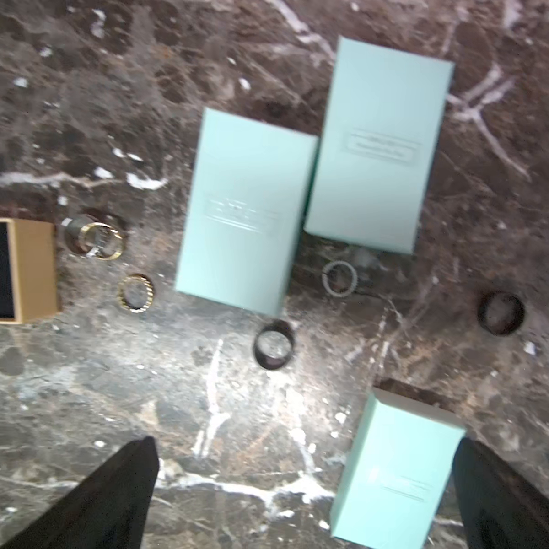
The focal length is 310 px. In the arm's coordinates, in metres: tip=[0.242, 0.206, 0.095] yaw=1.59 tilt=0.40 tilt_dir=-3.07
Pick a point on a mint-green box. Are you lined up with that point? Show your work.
Mint-green box: pixel (387, 98)
Where the gripper would land: (307, 365)
Error right in the image ≈ 0.034 m
Error up in the image ≈ 0.124 m
Image right, in the arm's axes = (cos(yaw), sin(yaw)) = (cos(1.59), sin(1.59)) = (-0.019, 1.000)
Image up, in the arm's axes = (-sin(yaw), cos(yaw)) = (-1.000, -0.019)
Move = error right × image right + error up × image up = 0.034 × (-0.019, 1.000) + 0.124 × (-1.000, -0.019) = (-0.125, 0.032) m
Target = tip + move = (0.242, 0.206) + (-0.125, 0.032) = (0.117, 0.238) m
Distance to move = √((-0.125)² + 0.032²) = 0.129 m
Lined up (within 0.02 m)? 0.129 ≥ 0.02, so no
